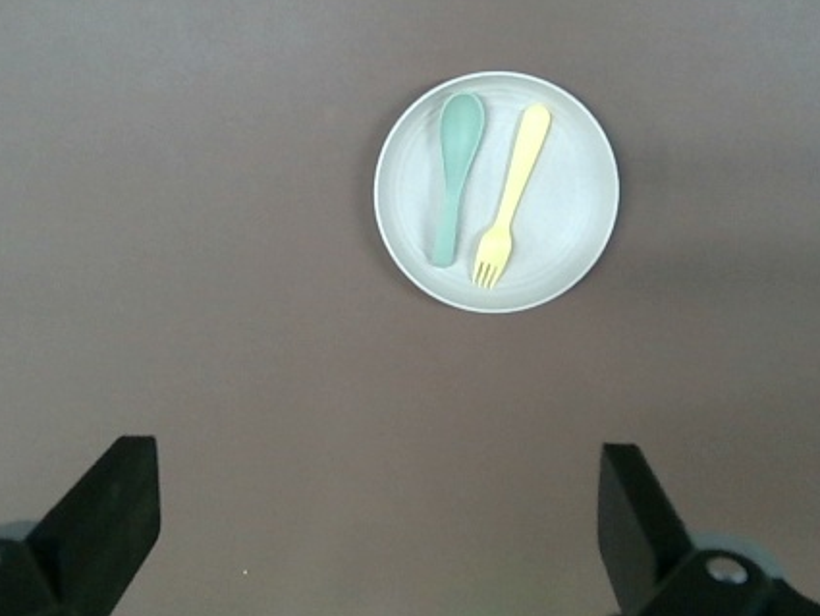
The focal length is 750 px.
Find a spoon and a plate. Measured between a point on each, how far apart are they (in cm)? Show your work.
Spoon: at (462, 112), depth ≈ 60.7 cm
Plate: at (568, 209), depth ≈ 63.0 cm
Gap in the image plane ≈ 12.0 cm
Depth gap = 63.0 − 60.7 = 2.3 cm
Total distance = √(gap in the image plane² + depth gap²) = √(12.0² + 2.3²) = 12.2 cm
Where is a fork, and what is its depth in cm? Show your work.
Pixel: (494, 244)
Edge pixels: (481, 286), (542, 105)
Size in pixels = √((542 − 481)² + (286 − 105)²) = 191 px
True size ≈ 15.9 cm
Distance from the camera = focal length × true size / size in pixels = 750 × 15.9 / 191 = 62.4 cm
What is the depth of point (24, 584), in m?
0.10
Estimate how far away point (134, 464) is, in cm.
13.8
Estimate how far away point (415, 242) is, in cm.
63.7
